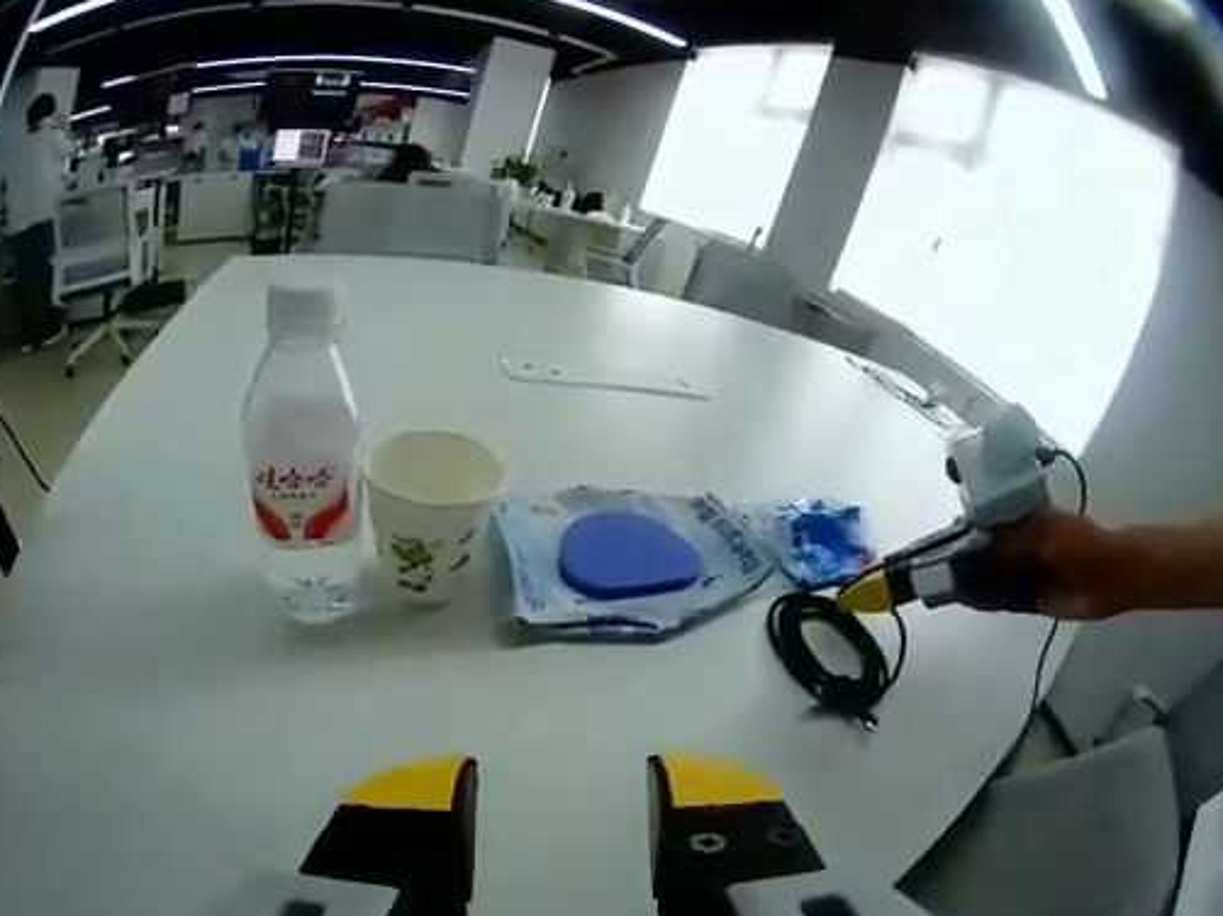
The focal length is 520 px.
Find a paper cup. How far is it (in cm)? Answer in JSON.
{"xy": [432, 483], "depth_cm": 28.4}
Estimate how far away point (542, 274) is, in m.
1.049
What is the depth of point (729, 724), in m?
0.272
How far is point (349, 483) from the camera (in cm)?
20.9
